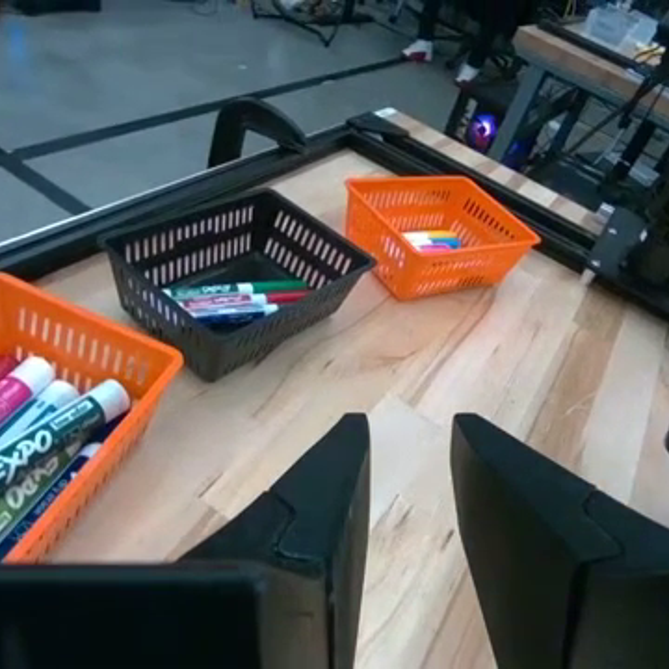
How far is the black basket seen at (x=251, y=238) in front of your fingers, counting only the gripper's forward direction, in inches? Estimated 14.7 in.
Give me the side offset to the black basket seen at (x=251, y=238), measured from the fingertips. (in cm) Best guess: 9.7 cm left.
